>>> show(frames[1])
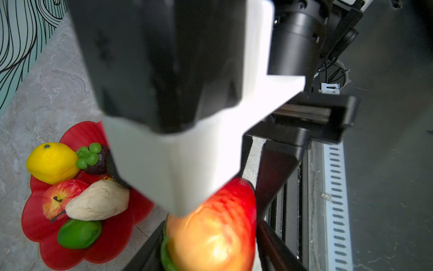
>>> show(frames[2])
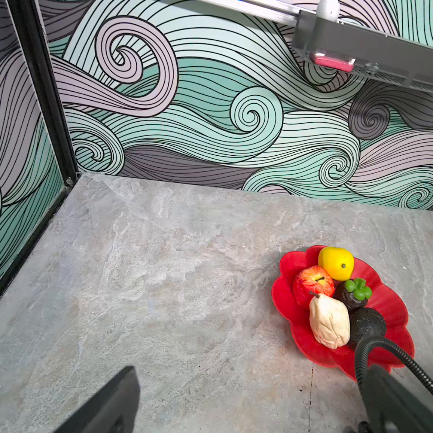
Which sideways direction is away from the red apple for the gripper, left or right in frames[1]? right
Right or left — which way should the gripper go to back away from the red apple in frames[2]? left
